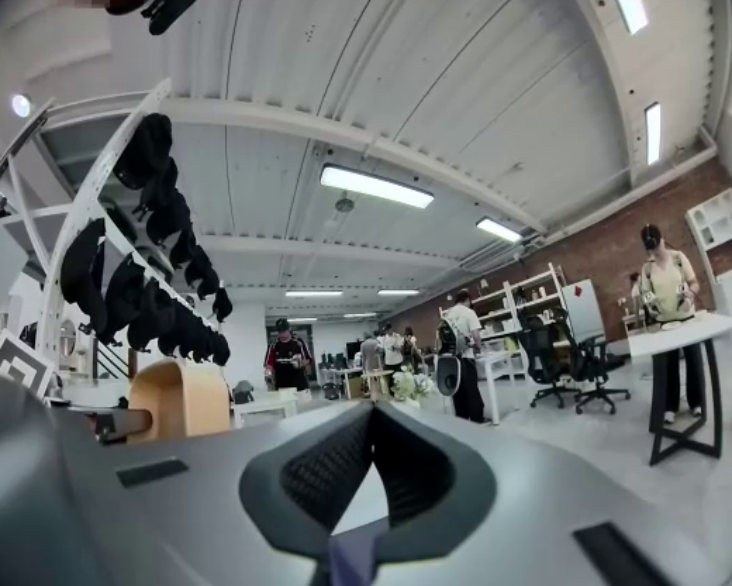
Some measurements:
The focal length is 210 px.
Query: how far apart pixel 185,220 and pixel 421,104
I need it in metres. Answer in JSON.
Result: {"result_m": 1.85}
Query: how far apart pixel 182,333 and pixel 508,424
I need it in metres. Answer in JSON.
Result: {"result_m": 2.85}
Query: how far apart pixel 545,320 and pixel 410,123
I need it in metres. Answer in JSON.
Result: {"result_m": 3.75}
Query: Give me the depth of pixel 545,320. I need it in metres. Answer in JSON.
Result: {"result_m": 3.07}
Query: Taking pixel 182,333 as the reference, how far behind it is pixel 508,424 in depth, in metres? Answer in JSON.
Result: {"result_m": 1.05}
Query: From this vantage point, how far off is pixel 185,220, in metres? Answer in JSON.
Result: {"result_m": 0.70}
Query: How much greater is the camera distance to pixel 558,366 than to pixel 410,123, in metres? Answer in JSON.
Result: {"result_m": 0.27}
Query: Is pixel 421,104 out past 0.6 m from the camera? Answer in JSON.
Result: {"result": true}
